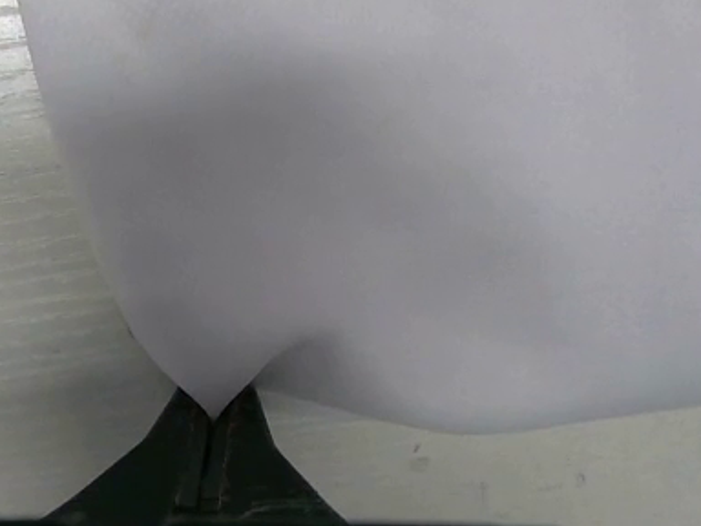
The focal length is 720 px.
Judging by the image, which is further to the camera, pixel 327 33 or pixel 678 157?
pixel 678 157

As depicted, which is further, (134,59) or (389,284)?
(389,284)

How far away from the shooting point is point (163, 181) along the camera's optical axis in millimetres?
132

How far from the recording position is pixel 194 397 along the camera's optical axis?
0.129m

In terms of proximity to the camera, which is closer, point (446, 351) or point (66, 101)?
point (66, 101)

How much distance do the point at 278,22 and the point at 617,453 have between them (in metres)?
0.124

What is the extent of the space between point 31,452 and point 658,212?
136 millimetres

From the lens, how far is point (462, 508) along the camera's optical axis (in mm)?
168

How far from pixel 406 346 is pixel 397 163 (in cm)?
3.7

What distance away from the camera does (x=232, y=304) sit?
0.140m

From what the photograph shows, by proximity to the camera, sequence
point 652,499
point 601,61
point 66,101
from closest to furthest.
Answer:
point 66,101, point 601,61, point 652,499

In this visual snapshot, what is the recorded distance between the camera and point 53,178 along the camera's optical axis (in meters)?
0.128

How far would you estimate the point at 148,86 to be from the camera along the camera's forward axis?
12.7 centimetres

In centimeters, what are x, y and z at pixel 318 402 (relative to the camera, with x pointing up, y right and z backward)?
(-3.0, -0.7, -15.1)

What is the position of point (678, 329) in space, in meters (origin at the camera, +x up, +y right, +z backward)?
(-0.014, 0.068, -0.161)

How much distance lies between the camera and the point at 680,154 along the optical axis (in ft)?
0.504

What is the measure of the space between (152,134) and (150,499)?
0.235 feet

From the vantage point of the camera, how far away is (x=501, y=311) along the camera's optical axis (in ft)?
0.498

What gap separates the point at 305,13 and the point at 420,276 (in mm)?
54

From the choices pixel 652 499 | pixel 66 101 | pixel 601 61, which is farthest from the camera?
pixel 652 499

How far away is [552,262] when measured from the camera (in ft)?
0.494

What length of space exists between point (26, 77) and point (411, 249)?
0.079m

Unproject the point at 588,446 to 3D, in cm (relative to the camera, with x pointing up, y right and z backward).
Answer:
(-4.3, 5.5, -17.2)
